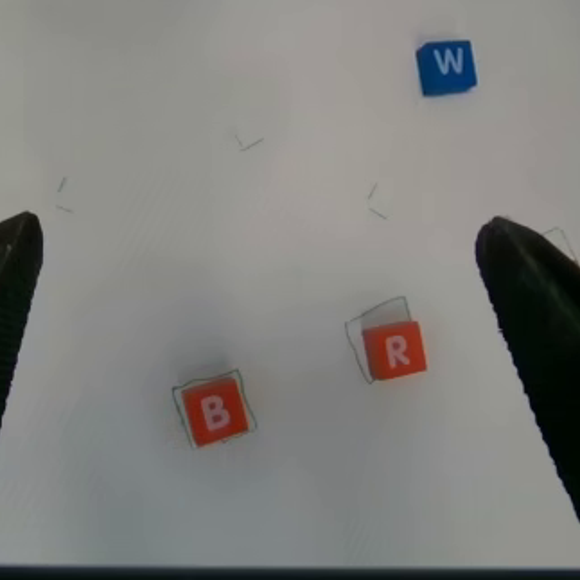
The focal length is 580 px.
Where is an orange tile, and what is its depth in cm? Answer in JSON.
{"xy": [394, 343], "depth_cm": 33.4}
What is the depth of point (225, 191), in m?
0.34
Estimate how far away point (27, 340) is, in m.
0.31
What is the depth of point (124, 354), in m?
0.32
